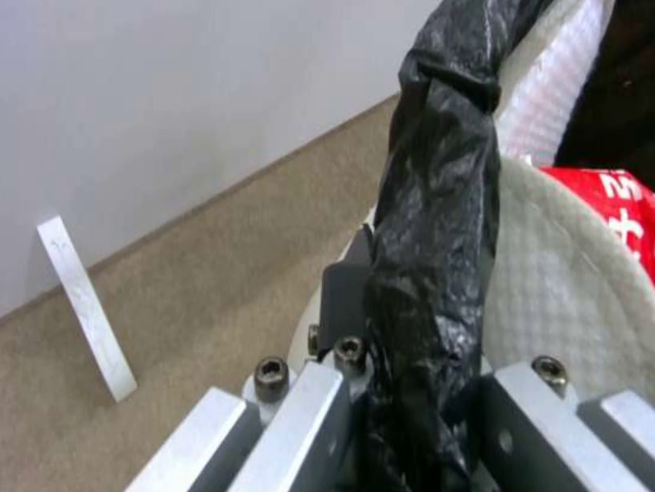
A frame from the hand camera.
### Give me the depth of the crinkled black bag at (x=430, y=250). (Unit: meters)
About 0.096 meters.

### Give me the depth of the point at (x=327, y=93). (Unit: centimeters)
About 63.0 centimeters.

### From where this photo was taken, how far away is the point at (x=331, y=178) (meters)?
About 0.655 meters.

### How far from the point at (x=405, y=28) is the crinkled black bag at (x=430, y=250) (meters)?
About 0.626 meters.

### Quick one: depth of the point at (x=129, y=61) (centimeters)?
About 41.1 centimeters.

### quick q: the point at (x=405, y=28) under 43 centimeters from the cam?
No.

